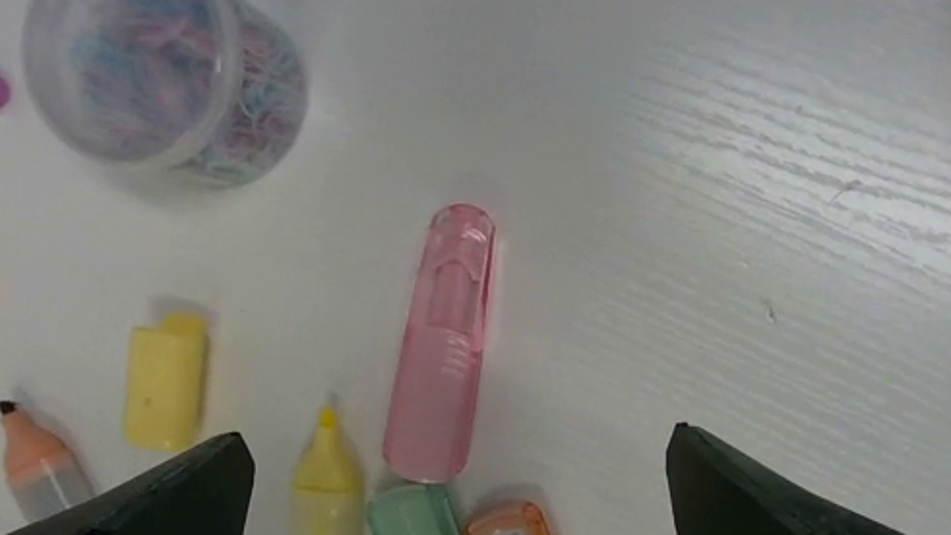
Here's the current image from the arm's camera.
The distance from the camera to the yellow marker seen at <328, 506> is 247 mm.
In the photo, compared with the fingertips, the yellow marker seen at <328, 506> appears lower.
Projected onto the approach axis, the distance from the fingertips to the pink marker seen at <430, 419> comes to 57 mm.
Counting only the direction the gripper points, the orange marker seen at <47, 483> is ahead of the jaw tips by 54 mm.
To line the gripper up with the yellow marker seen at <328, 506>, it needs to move 45 mm left.
